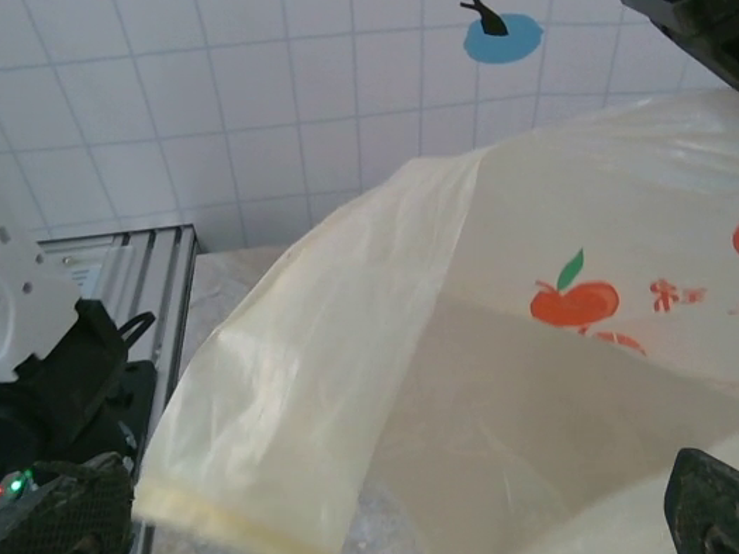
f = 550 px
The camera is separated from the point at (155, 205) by 629 mm.
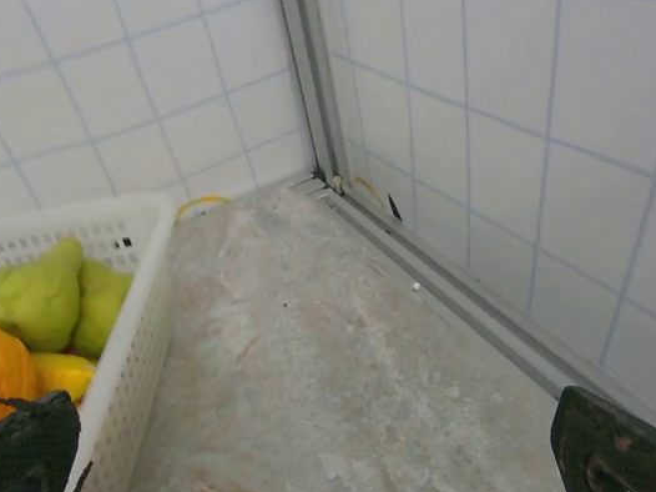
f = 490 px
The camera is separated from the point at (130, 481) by 289 mm.
